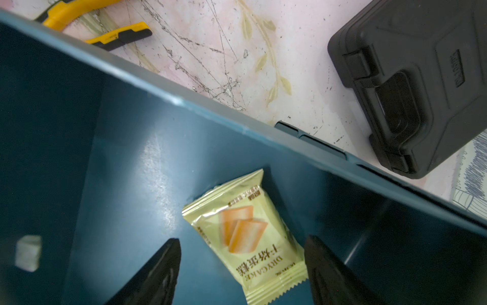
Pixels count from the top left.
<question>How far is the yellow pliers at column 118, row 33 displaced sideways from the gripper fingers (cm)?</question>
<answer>left: 13.7 cm</answer>
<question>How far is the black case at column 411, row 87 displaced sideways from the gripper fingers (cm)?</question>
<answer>right: 21.1 cm</answer>
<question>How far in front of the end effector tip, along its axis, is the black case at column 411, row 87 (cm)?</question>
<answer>16.2 cm</answer>
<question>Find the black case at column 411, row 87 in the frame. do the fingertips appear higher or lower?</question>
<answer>lower</answer>
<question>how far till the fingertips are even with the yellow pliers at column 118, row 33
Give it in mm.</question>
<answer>157 mm</answer>
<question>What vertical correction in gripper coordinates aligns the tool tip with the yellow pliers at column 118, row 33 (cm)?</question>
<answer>up: 11.1 cm</answer>
